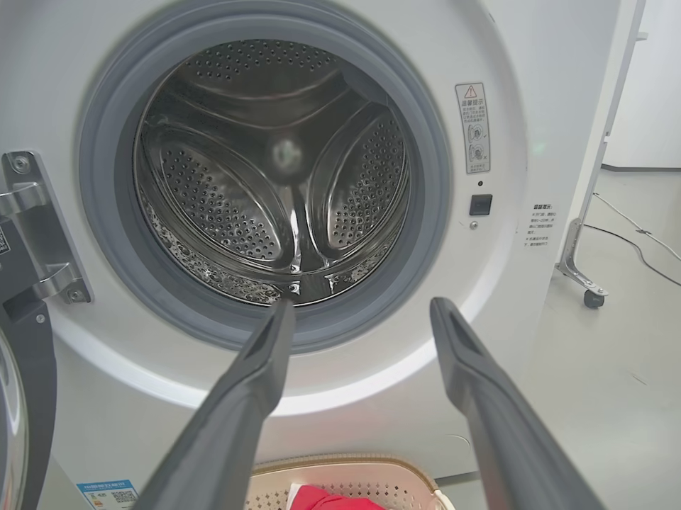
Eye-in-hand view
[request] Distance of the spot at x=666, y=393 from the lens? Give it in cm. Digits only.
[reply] 66.9
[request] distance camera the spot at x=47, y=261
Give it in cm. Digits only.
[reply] 30.2
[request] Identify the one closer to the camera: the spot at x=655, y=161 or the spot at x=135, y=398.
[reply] spot at x=135, y=398
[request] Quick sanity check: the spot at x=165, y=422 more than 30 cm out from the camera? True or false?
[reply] true
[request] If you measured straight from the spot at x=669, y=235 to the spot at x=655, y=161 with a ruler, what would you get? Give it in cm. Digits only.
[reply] 186.0
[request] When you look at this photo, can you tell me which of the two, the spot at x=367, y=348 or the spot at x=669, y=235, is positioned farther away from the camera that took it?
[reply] spot at x=669, y=235
